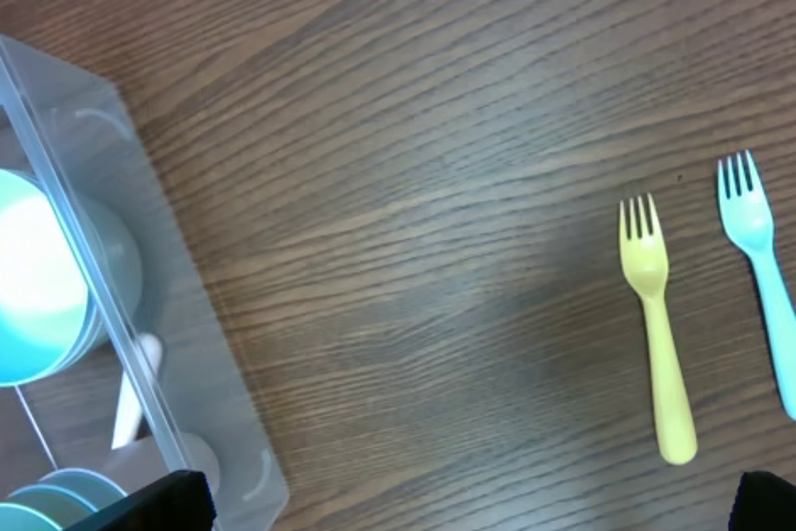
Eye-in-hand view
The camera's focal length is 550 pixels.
**Estimate depth: the pale blue fork near (744, 202). Report lengths in inches. Round it. Tell me briefly.**
Approximately 12 inches.

**Estimate depth: the container near (26, 115). Report lengths in inches. Round it. Tell me briefly.**
Approximately 10 inches.

**Estimate depth: the yellow fork near (643, 247). Report lengths in inches. Round it. Tell me briefly.**
Approximately 12 inches.

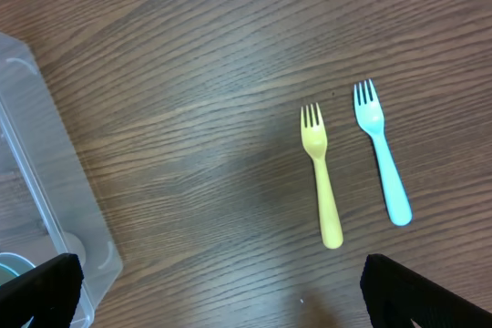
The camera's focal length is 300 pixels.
**Estimate depth: the pale blue fork near (366, 101). Report lengths in inches. Round it. Tell me briefly.**
Approximately 12 inches.

**Estimate depth: the yellow fork near (313, 133). Report lengths in inches. Round it. Tell me briefly.**
Approximately 12 inches.

**Estimate depth: the container near (12, 201). Report lengths in inches. Round it. Tell me briefly.**
Approximately 15 inches.

